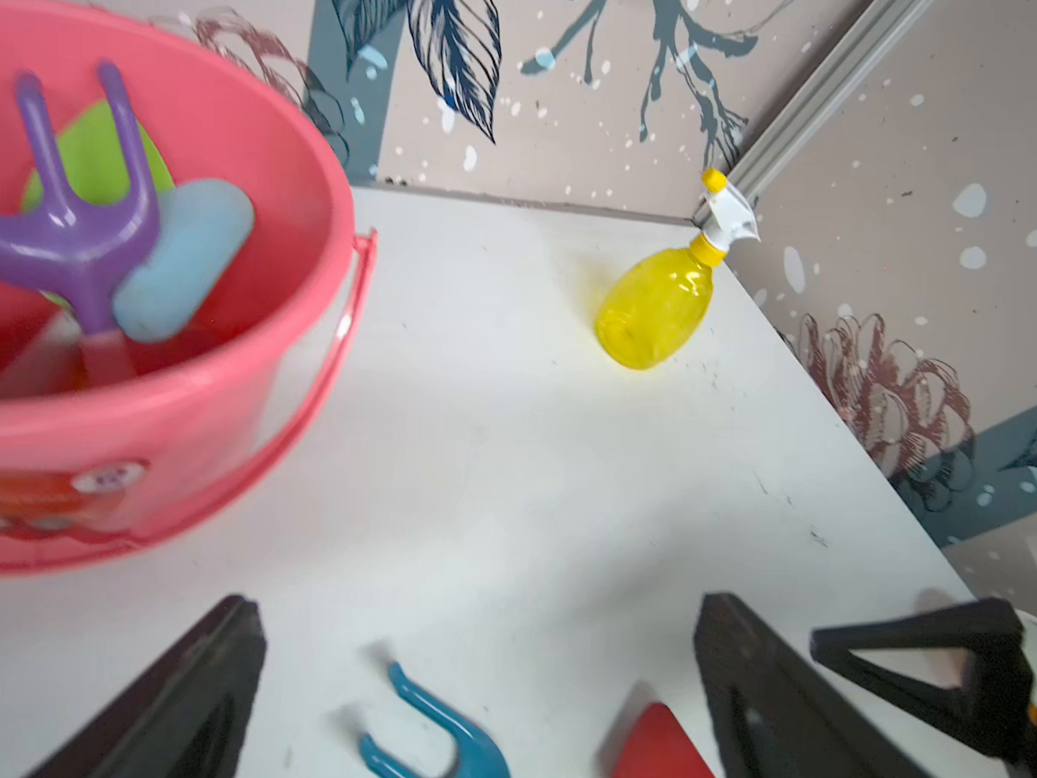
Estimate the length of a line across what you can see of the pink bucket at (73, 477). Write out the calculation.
True size ≈ 22.4 cm
Opposite edges: (73, 5), (73, 566)
Size in the image = 566 − 5 = 561 px
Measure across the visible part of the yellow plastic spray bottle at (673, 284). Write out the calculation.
True size ≈ 18.3 cm
Opposite edges: (614, 359), (743, 197)
Size in the image = √((743 − 614)² + (359 − 197)²) = 207 px
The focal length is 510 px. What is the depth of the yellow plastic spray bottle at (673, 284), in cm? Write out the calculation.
Depth = focal length × true size / size in the image = 510 × 18.3 / 207 = 45.1 cm
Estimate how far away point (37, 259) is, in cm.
20.9
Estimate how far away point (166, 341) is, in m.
0.26
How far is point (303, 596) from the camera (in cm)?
28.7
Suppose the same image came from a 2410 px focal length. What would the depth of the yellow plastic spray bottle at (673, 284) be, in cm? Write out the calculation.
Depth = focal length × true size / size in the image = 2410 × 18.3 / 207 = 213.1 cm
